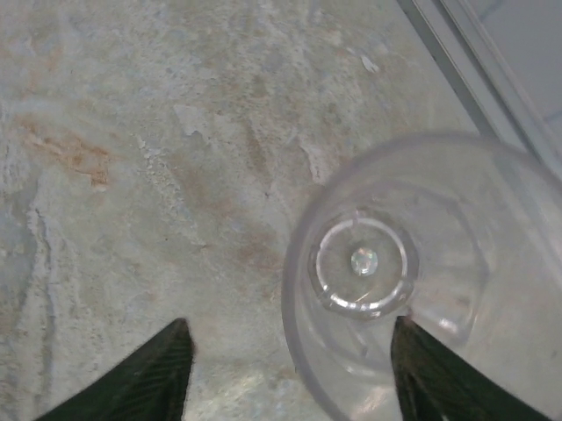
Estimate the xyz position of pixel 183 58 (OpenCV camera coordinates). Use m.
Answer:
(-0.052, -0.079, 0.175)

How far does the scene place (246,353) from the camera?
168mm

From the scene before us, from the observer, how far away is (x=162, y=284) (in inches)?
6.64

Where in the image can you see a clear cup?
(395, 264)

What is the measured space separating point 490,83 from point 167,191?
0.192 meters

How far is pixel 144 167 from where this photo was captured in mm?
172

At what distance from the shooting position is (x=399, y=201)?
176mm

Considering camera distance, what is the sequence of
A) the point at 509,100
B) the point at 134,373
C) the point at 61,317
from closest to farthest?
the point at 134,373 → the point at 61,317 → the point at 509,100

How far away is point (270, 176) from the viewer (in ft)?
0.570

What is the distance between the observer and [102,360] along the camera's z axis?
165 millimetres

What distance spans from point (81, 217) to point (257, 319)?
0.101 metres

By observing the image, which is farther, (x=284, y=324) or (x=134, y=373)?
(x=284, y=324)

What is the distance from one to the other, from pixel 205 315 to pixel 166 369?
3.72 inches

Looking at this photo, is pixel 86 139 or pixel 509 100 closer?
pixel 86 139

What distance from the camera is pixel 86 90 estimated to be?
173 mm

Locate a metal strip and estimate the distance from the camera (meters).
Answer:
[474, 61], 0.197 meters

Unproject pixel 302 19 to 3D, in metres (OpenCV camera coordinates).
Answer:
(0.009, -0.101, 0.179)

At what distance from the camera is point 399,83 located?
179 mm
